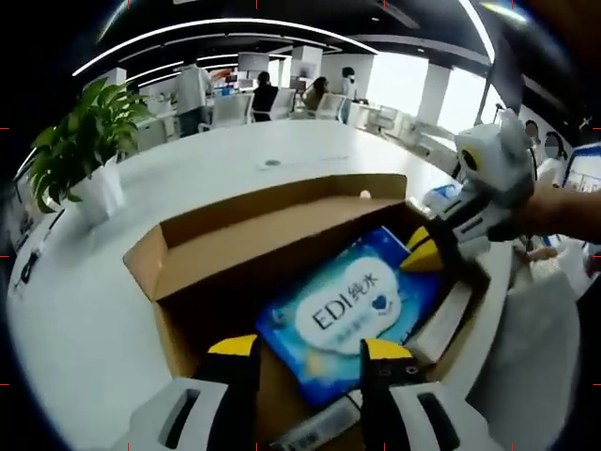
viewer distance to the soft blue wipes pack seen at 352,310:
6.8 inches.
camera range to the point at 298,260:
7.0 inches.
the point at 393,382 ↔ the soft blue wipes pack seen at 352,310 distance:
4.3 inches.
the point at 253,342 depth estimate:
3.7 inches.
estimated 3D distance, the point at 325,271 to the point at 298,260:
1.3 inches.
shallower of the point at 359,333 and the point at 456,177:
The point at 359,333.
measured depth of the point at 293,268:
7.1 inches.
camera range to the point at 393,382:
2.4 inches.
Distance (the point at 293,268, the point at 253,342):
3.6 inches.
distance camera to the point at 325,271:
7.7 inches.
